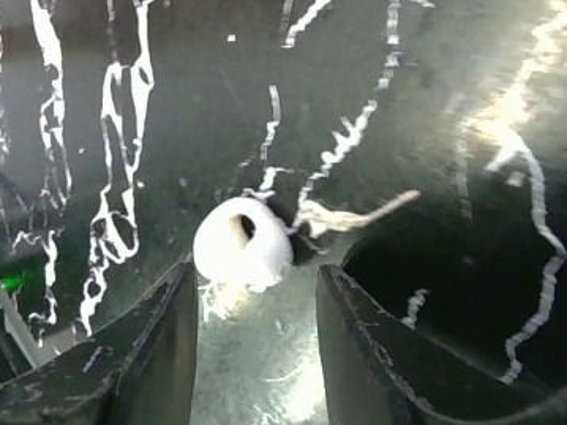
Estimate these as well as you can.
Please report the distance between the lens and the surface at 403,185. 13 centimeters
Depth reading at the surface at 106,267? 24 centimeters
What's the distance from my viewpoint to the surface at 218,274? 17 centimeters
